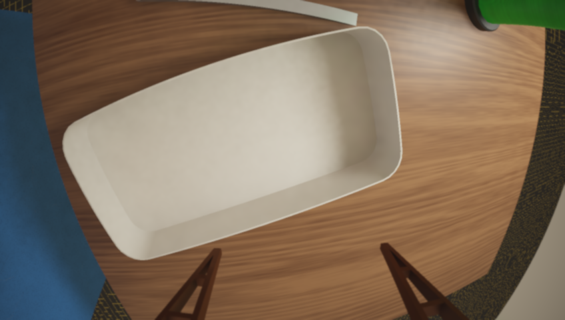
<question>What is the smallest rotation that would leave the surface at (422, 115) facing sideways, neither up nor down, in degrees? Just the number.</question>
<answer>90</answer>
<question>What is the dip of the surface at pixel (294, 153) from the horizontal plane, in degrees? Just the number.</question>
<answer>0</answer>
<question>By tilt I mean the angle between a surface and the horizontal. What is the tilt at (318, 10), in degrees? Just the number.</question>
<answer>0</answer>
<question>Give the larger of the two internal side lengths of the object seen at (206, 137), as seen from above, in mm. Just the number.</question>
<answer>356</answer>
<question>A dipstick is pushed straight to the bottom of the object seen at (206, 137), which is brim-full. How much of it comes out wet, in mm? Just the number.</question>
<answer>59</answer>
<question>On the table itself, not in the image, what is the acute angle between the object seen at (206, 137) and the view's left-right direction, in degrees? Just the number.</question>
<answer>15</answer>
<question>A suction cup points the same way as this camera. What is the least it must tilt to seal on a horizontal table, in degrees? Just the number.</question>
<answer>24</answer>
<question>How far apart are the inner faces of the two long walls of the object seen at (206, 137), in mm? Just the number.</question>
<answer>175</answer>
